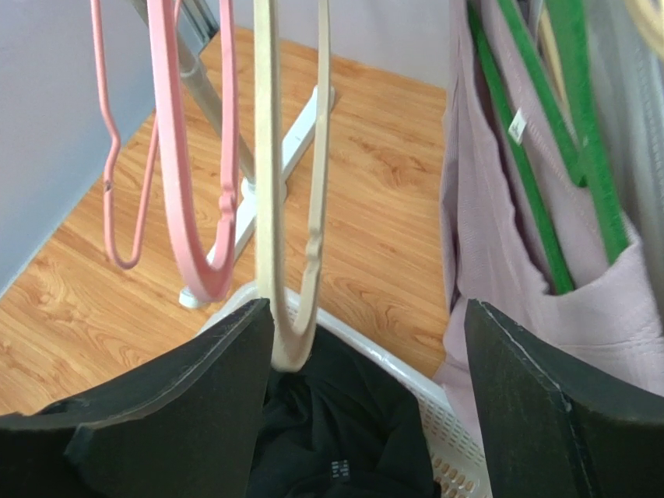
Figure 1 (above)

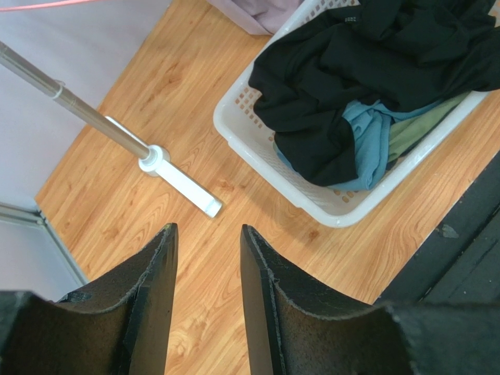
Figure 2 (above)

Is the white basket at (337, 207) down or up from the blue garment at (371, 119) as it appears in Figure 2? Down
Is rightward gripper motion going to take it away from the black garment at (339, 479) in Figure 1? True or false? True
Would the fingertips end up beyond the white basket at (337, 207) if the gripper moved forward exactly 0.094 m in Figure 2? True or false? False
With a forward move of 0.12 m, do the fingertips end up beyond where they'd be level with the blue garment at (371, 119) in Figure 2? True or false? False
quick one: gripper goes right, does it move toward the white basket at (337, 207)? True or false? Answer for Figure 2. True
